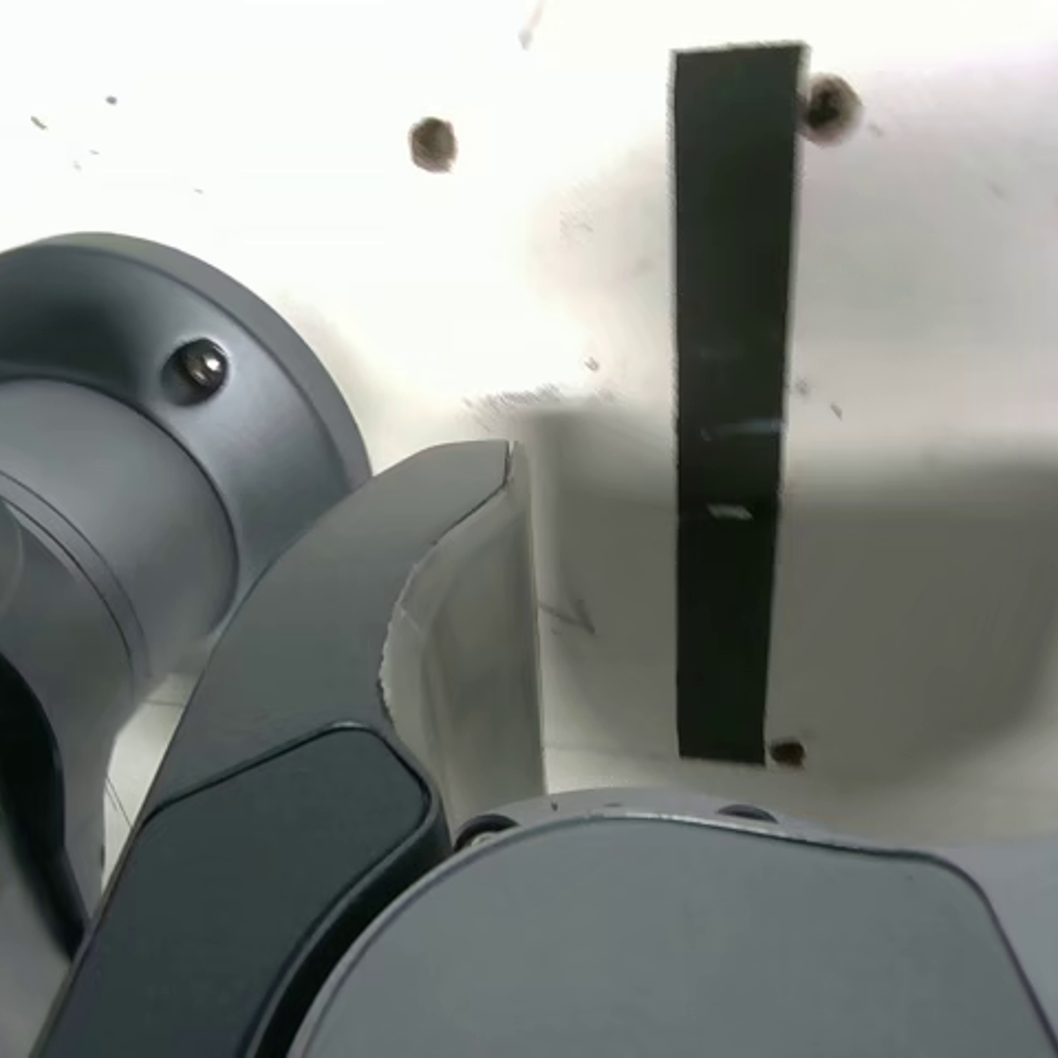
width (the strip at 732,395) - 2 centimeters
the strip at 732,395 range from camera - 16 centimeters
